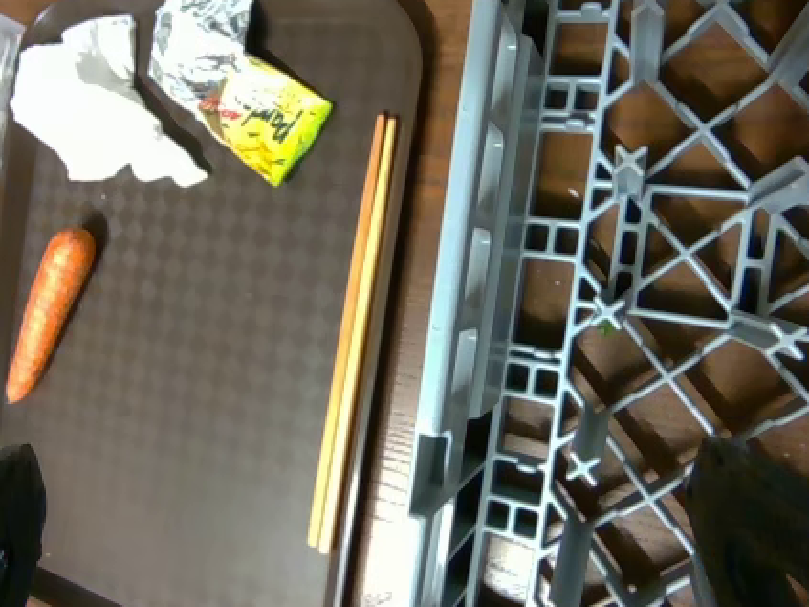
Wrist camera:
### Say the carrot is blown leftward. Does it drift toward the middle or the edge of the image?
the edge

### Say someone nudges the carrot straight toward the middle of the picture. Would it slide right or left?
right

